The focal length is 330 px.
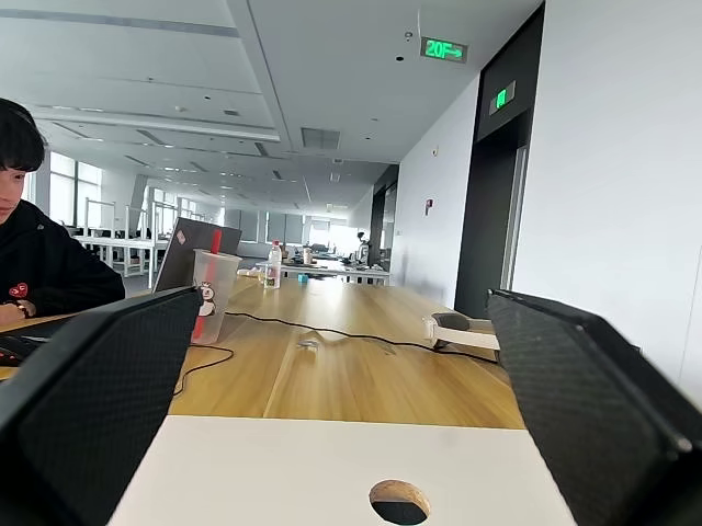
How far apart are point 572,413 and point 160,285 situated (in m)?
0.598

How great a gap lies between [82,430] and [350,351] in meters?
0.598

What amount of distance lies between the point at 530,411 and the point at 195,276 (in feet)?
2.022

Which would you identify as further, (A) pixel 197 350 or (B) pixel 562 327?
(A) pixel 197 350

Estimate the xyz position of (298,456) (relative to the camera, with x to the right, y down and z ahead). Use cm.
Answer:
(-4.9, 16.4, 30.9)

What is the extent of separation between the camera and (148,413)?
0.227 ft

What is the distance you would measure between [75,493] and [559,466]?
8.3cm

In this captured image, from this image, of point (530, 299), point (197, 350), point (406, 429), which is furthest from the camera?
point (197, 350)

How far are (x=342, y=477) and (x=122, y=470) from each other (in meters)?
0.265

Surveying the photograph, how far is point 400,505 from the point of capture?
261mm

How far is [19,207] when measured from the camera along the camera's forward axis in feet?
2.459

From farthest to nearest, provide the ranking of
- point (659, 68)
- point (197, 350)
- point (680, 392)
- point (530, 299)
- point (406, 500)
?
1. point (659, 68)
2. point (197, 350)
3. point (406, 500)
4. point (530, 299)
5. point (680, 392)

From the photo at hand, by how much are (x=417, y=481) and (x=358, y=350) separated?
36.6 cm

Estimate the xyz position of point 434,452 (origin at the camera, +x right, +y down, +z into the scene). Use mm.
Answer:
(83, 172, 333)

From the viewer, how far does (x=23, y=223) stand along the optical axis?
74.8cm

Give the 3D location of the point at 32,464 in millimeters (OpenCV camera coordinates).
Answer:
(-42, 24, 43)

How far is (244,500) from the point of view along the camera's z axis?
0.828ft

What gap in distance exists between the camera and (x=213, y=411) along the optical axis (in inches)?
15.14

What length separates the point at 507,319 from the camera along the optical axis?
84 mm

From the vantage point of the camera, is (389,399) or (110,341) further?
(389,399)

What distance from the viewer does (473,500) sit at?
27.0 centimetres

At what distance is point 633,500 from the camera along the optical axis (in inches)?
1.83

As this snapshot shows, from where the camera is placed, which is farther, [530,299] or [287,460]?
[287,460]
